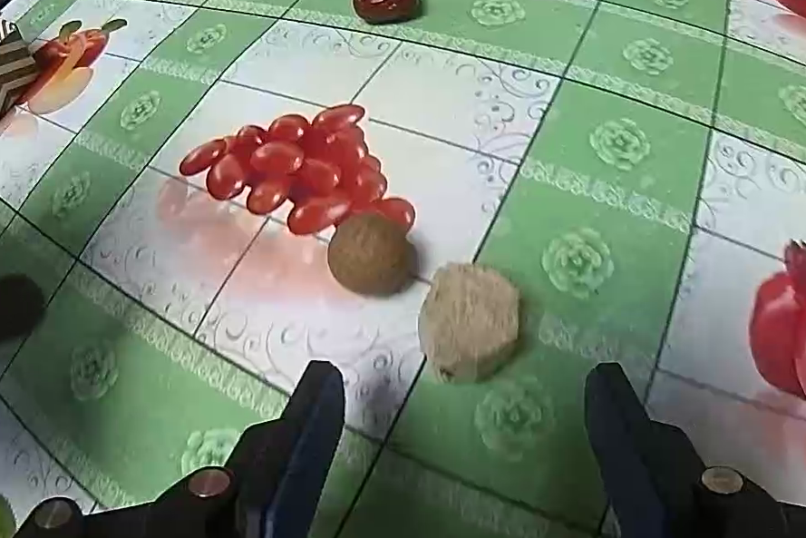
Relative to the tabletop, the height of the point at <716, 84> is 0.0 centimetres.
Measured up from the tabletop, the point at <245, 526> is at 6.3 centimetres.
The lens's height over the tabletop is 14.1 centimetres.
